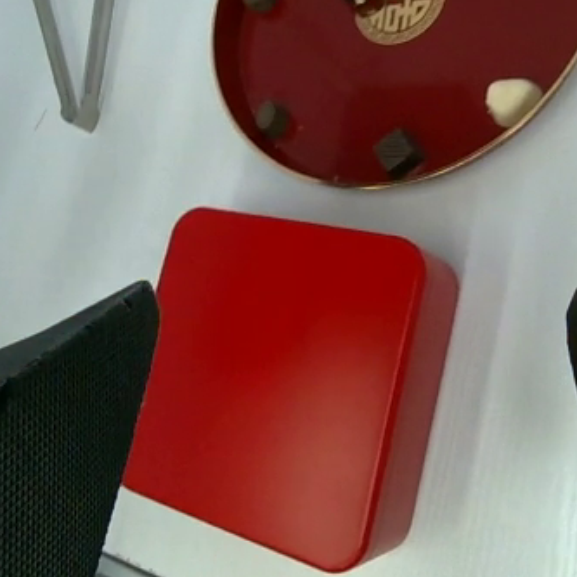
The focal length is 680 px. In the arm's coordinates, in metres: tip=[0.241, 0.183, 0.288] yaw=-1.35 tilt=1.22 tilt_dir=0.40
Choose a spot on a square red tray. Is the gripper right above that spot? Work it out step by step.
Square red tray: at (286, 416)
Spot straight below the gripper: (568, 385)
Error right in the image ≈ -0.146 m
Error up in the image ≈ -0.019 m
Image right, in the arm's axes = (cos(yaw), sin(yaw)) = (cos(-1.35), sin(-1.35)) = (0.219, -0.976)
Image up, in the arm's axes = (-sin(yaw), cos(yaw)) = (0.976, 0.219)
Move = error right × image right + error up × image up = -0.146 × (0.219, -0.976) + (-0.019) × (0.976, 0.219) = (-0.051, 0.138) m
Target = tip + move = (0.241, 0.183) + (-0.051, 0.138) = (0.190, 0.321) m
Distance to move = √((-0.051)² + 0.138²) = 0.147 m
Lined up (within 0.02 m)? 0.147 ≥ 0.02, so no
